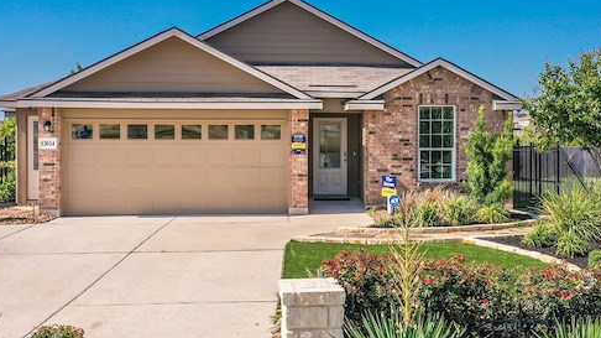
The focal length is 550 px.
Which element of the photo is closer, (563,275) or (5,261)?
(563,275)

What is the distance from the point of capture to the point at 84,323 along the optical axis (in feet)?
20.2

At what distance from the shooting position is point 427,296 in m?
4.70

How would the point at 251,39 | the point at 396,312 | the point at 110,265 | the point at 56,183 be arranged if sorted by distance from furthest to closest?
the point at 251,39
the point at 56,183
the point at 110,265
the point at 396,312

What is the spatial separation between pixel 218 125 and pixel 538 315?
36.0 ft

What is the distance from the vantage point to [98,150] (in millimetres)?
14279

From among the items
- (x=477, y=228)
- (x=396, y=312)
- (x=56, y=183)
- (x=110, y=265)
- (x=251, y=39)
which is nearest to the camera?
(x=396, y=312)

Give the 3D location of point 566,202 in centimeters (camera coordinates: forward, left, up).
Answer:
(1016, -490, -61)

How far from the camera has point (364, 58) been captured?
18.4m

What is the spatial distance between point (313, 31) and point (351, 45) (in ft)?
4.43

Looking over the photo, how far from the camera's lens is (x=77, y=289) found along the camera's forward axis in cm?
758

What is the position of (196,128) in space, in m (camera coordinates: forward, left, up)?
(14.49, 2.74, 1.07)

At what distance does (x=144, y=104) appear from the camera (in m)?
13.8

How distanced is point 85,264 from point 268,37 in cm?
1123

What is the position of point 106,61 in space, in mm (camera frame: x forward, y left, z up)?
(14063, 4931, 2744)

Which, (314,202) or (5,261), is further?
(314,202)

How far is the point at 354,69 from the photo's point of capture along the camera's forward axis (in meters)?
17.6

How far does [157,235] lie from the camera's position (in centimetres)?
1155

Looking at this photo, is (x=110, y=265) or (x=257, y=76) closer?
(x=110, y=265)

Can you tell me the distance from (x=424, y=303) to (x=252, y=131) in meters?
10.4

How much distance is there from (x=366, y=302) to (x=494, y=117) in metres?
11.6

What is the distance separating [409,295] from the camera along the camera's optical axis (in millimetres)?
4267

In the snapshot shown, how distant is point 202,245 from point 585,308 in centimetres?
724
